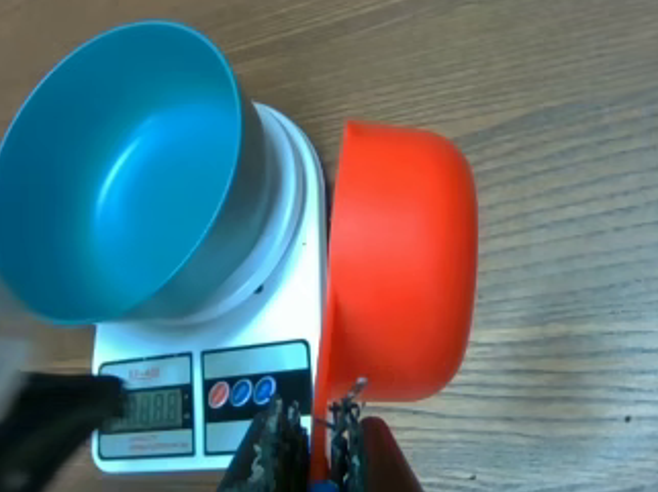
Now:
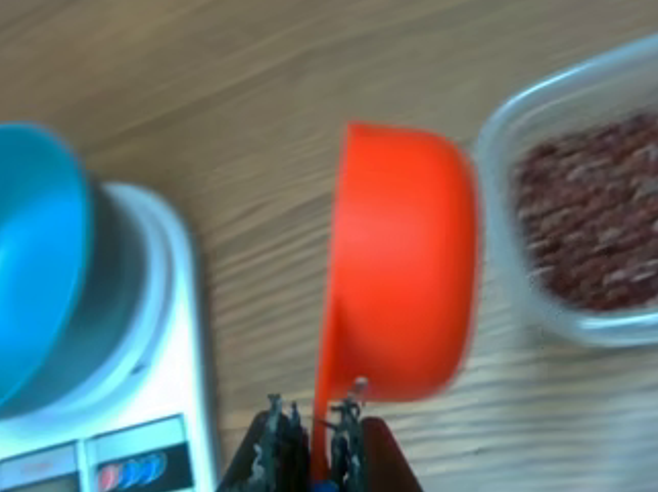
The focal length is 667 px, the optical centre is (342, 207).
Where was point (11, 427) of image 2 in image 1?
[122, 329]
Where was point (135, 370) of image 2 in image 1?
[258, 291]
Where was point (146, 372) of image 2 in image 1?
[268, 294]
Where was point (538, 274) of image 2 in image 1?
out of view
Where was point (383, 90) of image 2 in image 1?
[545, 30]
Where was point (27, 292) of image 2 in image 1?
[150, 199]
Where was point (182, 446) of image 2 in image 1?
[302, 372]
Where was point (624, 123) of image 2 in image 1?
out of view
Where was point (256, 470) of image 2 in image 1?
on the gripper
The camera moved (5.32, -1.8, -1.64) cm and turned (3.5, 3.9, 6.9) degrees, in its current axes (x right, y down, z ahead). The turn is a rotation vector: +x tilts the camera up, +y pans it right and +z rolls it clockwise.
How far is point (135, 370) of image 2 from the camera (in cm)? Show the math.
Same point in image 1: (258, 291)
Lens distortion: small
With the camera's turn undone = (258, 291) rotated by (-3.5, -3.9, -6.9) degrees = (224, 346)
Shift in x = 224 - 135 = 89 px
Pixels from centre = 224 - 342 = -118 px
Depth = (focal length * move right - pixels from centre * move ahead) / shift = (667 * 5.32 - (-118) * (-1.64)) / 89 = (3548.44 - 193.52) / 89 = 3354.92 / 89 = 37.7 cm
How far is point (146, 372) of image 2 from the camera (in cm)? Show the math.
Same point in image 1: (268, 294)
Lens distortion: small
With the camera's turn undone = (268, 294) rotated by (-3.5, -3.9, -6.9) degrees = (234, 348)
Shift in x = 234 - 146 = 88 px
Pixels from centre = 234 - 342 = -108 px
Depth = (focal length * move right - pixels from centre * move ahead) / shift = (667 * 5.32 - (-108) * (-1.64)) / 88 = (3548.44 - 177.12) / 88 = 3371.32 / 88 = 38.3 cm
